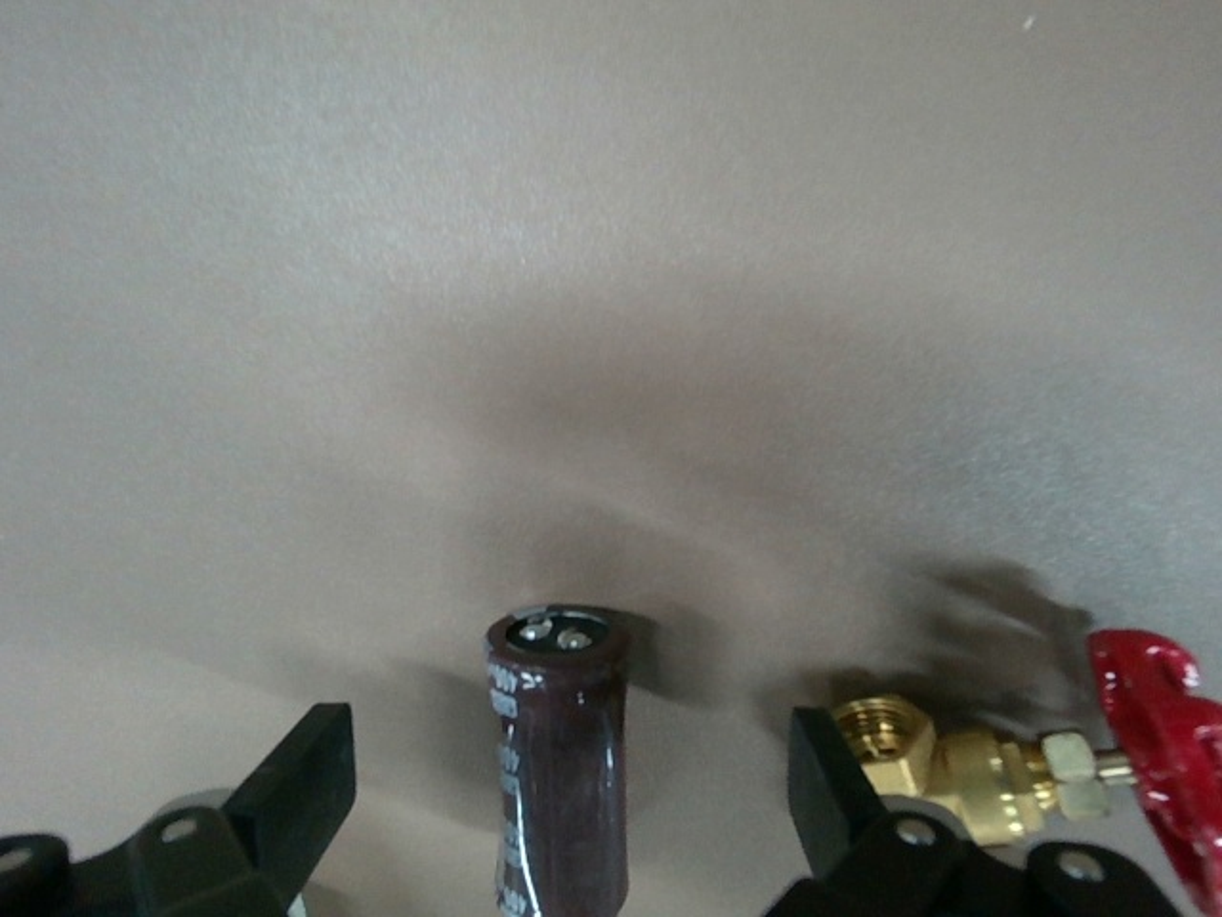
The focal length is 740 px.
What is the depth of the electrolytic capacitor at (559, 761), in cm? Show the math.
Real span ≈ 2.5 cm
Edge pixels: (499, 761), (625, 761)
Span in pixels = 625 − 499 = 126 px
Depth = focal length × real span ÷ span in pixels = 740 × 2.5 ÷ 126 = 14.7 cm
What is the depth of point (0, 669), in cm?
17.2
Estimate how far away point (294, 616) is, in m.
0.17
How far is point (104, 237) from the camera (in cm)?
15.2
